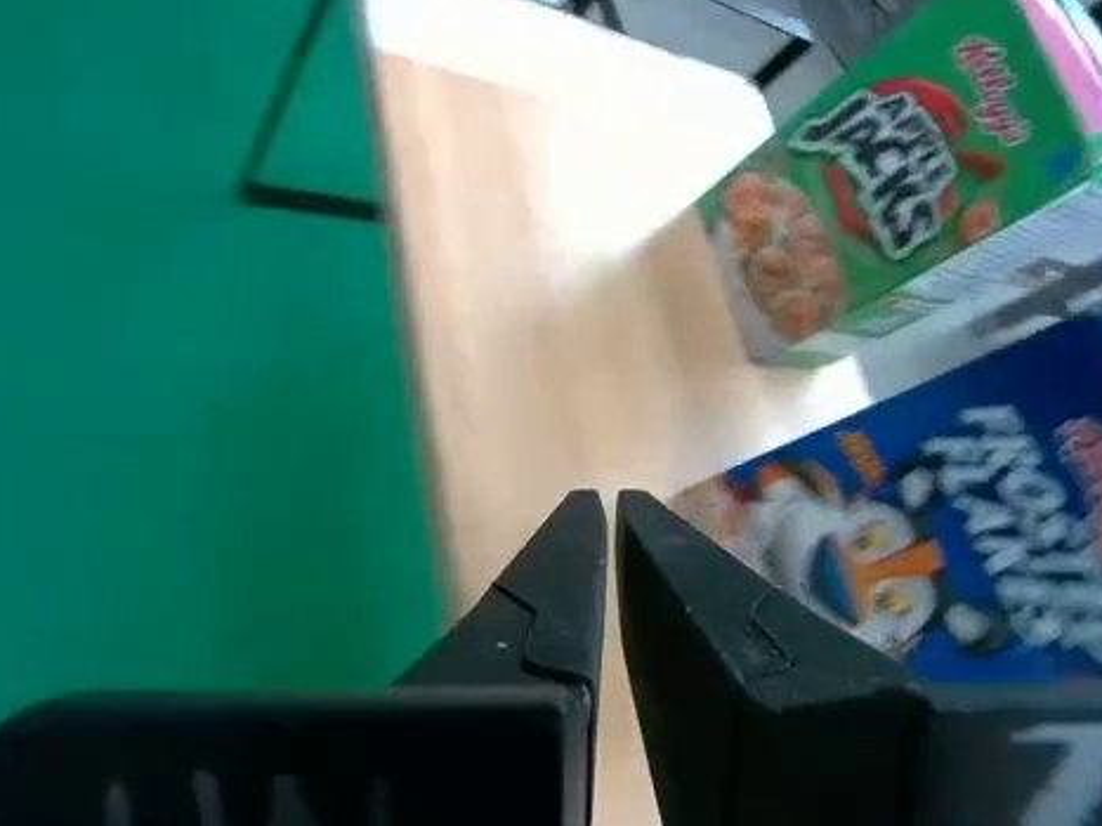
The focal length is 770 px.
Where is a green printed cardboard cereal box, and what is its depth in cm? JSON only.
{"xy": [971, 154], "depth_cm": 21.2}
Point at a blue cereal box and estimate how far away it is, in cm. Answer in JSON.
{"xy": [1034, 525], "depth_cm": 14.8}
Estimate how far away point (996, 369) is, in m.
0.155
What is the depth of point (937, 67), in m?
0.219
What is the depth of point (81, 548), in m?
0.269
